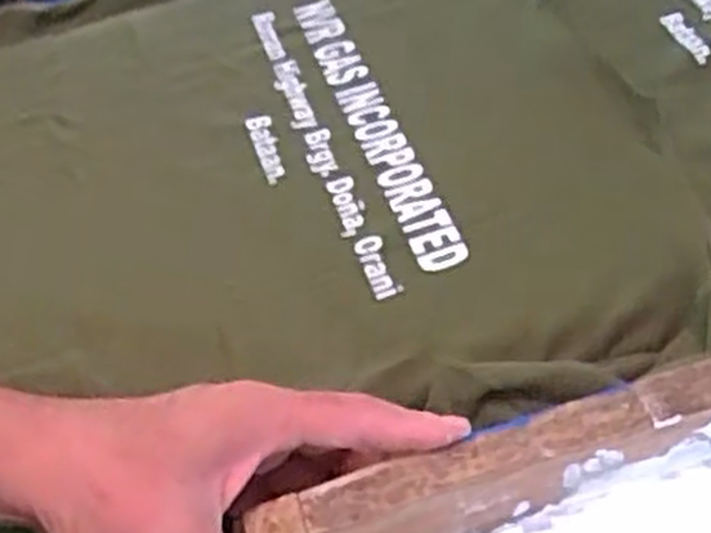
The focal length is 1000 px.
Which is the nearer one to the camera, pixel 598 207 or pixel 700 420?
pixel 700 420

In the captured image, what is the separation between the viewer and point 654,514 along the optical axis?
450mm

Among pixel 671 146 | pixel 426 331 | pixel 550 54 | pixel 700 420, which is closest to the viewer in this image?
pixel 700 420

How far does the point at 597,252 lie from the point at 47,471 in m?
0.306

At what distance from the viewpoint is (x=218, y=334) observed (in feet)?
1.767

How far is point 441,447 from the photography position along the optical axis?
433 mm

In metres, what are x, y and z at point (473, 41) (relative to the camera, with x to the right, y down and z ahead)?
(0.082, -0.156, 0.679)

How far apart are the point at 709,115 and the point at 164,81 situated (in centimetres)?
36.6

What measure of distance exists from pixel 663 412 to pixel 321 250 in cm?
22.1

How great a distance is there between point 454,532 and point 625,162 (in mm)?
254

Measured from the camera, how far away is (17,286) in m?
0.574

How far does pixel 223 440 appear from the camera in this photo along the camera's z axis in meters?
0.404

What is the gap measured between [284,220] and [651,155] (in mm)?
222

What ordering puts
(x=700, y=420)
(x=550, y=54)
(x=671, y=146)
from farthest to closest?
(x=550, y=54)
(x=671, y=146)
(x=700, y=420)

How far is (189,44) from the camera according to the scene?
70.7cm

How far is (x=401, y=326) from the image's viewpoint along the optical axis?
0.534m

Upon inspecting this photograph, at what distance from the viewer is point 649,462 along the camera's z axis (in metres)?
0.456

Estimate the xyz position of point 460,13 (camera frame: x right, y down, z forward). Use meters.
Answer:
(0.075, -0.180, 0.697)

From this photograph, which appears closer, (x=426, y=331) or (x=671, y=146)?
(x=426, y=331)

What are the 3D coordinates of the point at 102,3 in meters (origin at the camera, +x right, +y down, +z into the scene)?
(-0.193, -0.202, 0.772)

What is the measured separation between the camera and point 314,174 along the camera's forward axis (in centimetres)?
61.6

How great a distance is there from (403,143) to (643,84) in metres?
0.164
